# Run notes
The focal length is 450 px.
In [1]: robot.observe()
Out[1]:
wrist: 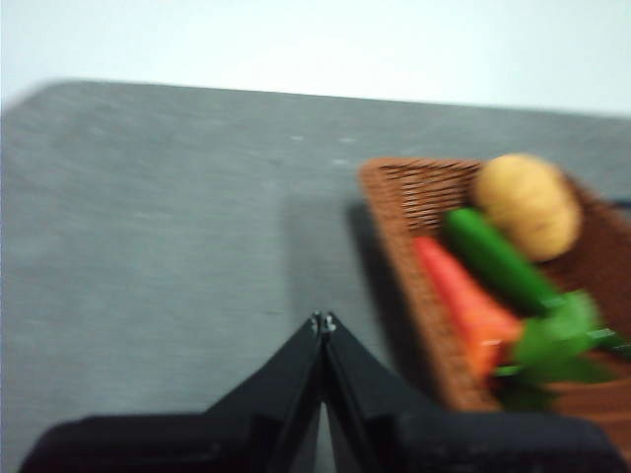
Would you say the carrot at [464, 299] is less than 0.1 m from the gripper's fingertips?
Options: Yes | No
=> No
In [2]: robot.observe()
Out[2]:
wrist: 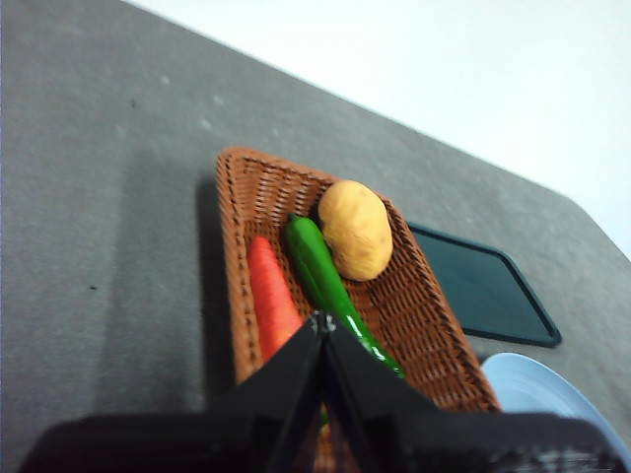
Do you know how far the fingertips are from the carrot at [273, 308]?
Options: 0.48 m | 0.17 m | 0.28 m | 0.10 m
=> 0.17 m
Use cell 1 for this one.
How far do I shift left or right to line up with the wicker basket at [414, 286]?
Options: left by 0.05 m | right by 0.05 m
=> right by 0.05 m
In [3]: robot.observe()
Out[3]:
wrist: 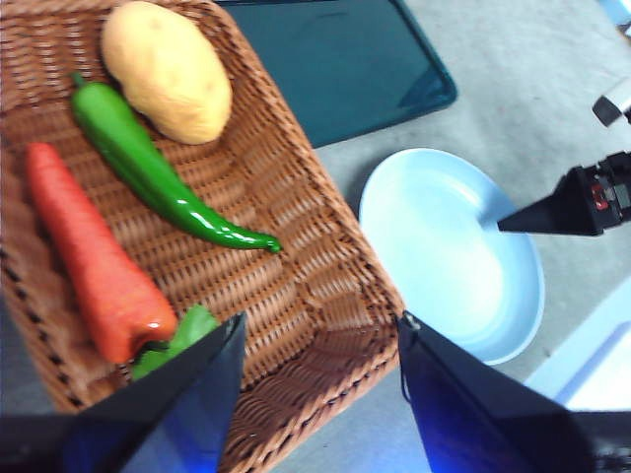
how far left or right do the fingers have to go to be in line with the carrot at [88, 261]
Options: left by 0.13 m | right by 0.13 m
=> left by 0.13 m
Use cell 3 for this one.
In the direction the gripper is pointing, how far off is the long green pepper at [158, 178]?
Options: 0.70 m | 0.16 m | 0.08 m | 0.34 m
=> 0.16 m
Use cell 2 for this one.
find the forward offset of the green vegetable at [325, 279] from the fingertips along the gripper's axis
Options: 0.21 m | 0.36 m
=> 0.21 m
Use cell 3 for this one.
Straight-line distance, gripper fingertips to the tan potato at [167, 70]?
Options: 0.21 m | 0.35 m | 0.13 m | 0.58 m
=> 0.21 m
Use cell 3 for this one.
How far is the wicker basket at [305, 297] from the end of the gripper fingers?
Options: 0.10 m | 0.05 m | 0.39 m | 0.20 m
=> 0.20 m
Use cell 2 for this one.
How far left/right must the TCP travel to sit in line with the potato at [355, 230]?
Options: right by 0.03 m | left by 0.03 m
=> right by 0.03 m
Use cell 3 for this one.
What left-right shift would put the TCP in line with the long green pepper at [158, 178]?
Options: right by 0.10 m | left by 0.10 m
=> left by 0.10 m
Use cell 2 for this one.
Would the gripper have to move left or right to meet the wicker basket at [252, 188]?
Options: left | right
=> left
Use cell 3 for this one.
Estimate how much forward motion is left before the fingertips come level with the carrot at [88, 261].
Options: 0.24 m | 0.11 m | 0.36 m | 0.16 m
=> 0.11 m
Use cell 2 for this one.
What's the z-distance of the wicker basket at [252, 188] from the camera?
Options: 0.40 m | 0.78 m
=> 0.40 m
